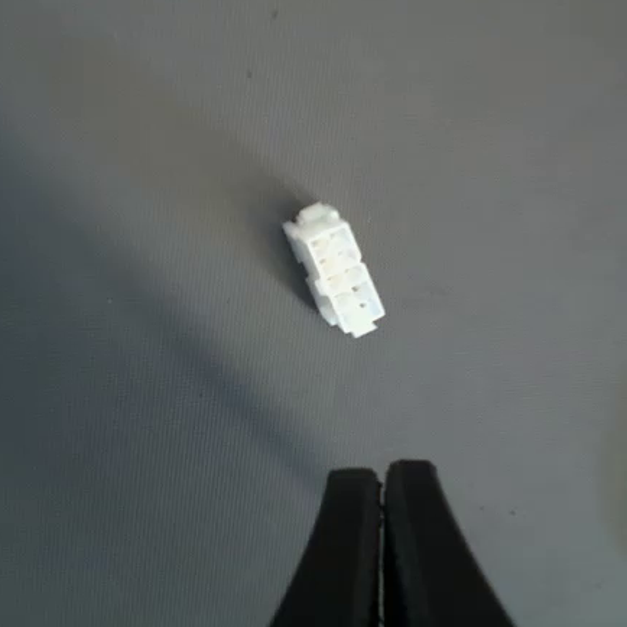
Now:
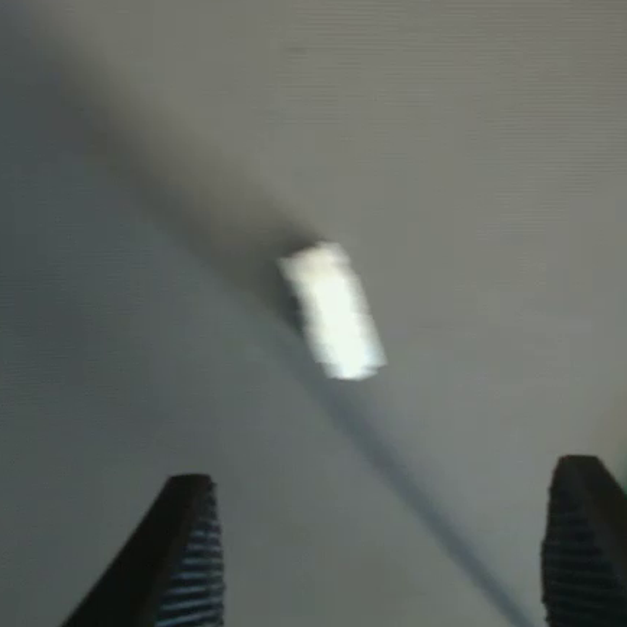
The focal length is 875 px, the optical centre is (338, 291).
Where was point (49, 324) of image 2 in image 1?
[57, 295]
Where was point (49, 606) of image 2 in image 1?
[62, 600]
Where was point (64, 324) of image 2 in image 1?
[72, 295]
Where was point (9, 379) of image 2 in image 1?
[17, 354]
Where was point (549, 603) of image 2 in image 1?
on the gripper
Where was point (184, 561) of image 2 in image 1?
on the gripper
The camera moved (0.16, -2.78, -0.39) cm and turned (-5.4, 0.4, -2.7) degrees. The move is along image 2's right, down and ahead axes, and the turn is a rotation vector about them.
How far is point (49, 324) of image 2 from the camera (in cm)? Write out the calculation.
In image 1: (57, 295)
Lens distortion: small
With the camera's turn undone = (57, 295) rotated by (5.4, -0.4, 2.7) degrees = (51, 199)
Disparity in y = 199 - 324 = -125 px
Pixels from centre = 199 - 291 = -92 px
Depth = (focal length * move down - pixels from centre * move ahead) / disparity = (875 * (-2.78) - (-92) * (-0.39)) / (-125) = (-2432.5 - 35.88) / (-125) = -2468.38 / (-125) = 19.7 cm
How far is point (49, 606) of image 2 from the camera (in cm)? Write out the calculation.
In image 1: (62, 600)
Lens distortion: small
With the camera's turn undone = (62, 600) rotated by (5.4, -0.4, 2.7) degrees = (51, 498)
Disparity in y = 498 - 606 = -108 px
Pixels from centre = 498 - 291 = 207 px
Depth = (focal length * move down - pixels from centre * move ahead) / disparity = (875 * (-2.78) - 207 * (-0.39)) / (-108) = (-2432.5 - (-80.73)) / (-108) = -2351.77 / (-108) = 21.8 cm
